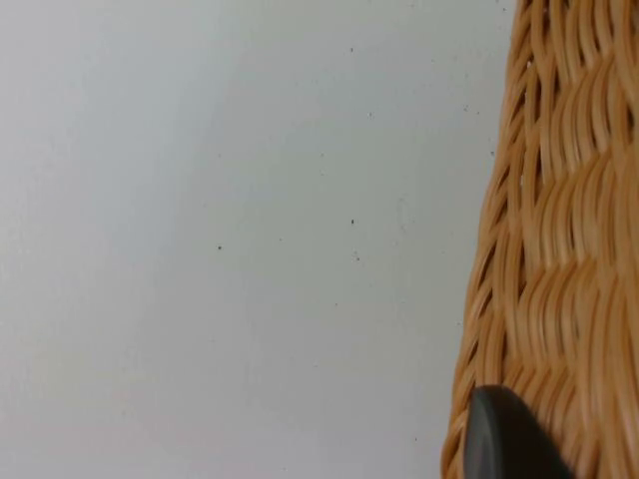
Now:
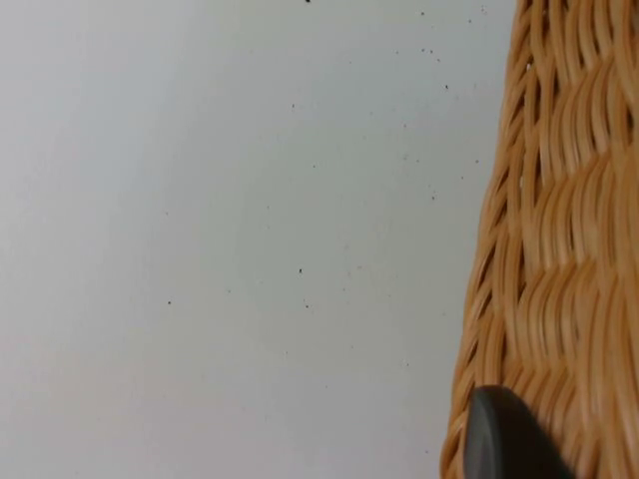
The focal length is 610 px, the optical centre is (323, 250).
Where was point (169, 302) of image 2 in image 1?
[220, 243]
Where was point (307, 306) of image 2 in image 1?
[359, 255]
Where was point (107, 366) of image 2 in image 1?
[158, 304]
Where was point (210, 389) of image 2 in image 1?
[260, 333]
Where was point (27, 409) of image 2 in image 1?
[78, 343]
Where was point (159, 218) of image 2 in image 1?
[212, 156]
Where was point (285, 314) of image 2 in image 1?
[336, 262]
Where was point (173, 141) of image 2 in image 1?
[227, 77]
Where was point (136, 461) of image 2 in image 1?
[185, 400]
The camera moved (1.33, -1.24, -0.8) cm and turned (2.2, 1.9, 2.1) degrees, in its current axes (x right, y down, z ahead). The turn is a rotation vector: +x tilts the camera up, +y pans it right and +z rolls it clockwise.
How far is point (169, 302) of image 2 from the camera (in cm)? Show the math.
In image 1: (220, 243)
Lens distortion: small
Corrected for the turn = (220, 243) rotated by (-2.2, -1.9, -2.1) degrees = (199, 271)
Shift in y = 271 − 302 = -31 px
Pixels from centre = 271 − 250 = 21 px
Depth = (focal length × move down − pixels from centre × move ahead) ÷ shift = (610 × (-1.24) − 21 × (-0.8)) ÷ (-31) = (-756.4 − (-16.8)) ÷ (-31) = -739.6 ÷ (-31) = 23.9 cm
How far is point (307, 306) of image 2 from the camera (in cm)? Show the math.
In image 1: (359, 255)
Lens distortion: small
Corrected for the turn = (359, 255) rotated by (-2.2, -1.9, -2.1) degrees = (339, 277)
Shift in x = 339 − 307 = 32 px
Pixels from centre = 339 − 323 = 16 px
Depth = (focal length × move right − pixels from centre × move ahead) ÷ shift = (610 × 1.33 − 16 × (-0.8)) ÷ 32 = (811.3 − (-12.8)) ÷ 32 = 824.1 ÷ 32 = 25.8 cm
